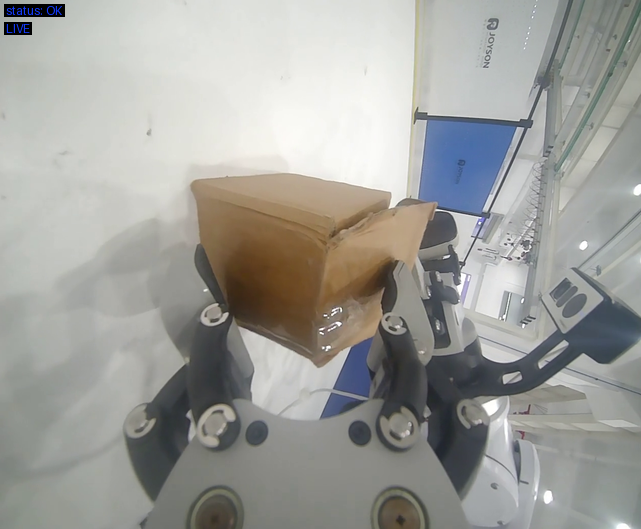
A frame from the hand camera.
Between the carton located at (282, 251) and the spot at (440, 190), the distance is 4.129m.
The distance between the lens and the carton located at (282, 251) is 0.099m.
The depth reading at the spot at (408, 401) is 0.069m.
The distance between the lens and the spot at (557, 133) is 3.955m.
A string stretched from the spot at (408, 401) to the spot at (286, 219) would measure 0.073m.
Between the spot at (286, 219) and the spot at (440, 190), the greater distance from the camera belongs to the spot at (440, 190).
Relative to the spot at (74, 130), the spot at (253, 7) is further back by 0.042m.
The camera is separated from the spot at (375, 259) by 0.120m.
